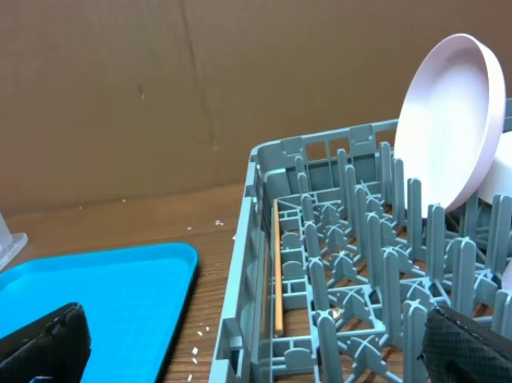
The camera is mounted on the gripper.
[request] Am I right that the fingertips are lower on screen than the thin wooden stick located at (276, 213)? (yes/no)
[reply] Yes.
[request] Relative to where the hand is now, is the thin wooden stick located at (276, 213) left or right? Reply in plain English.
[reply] Relative to my fingers, the thin wooden stick located at (276, 213) is on my right.
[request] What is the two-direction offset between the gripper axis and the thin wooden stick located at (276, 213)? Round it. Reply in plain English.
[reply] The in-plane displacement from the gripper axis to the thin wooden stick located at (276, 213) amounts to 1in right and 6in down.
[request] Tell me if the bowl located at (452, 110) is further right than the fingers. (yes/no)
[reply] yes
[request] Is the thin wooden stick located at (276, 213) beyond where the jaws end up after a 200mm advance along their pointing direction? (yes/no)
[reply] yes
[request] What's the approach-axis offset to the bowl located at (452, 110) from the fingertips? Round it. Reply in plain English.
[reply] Along where the gripper points, the separation between its tips and the bowl located at (452, 110) is 12in.
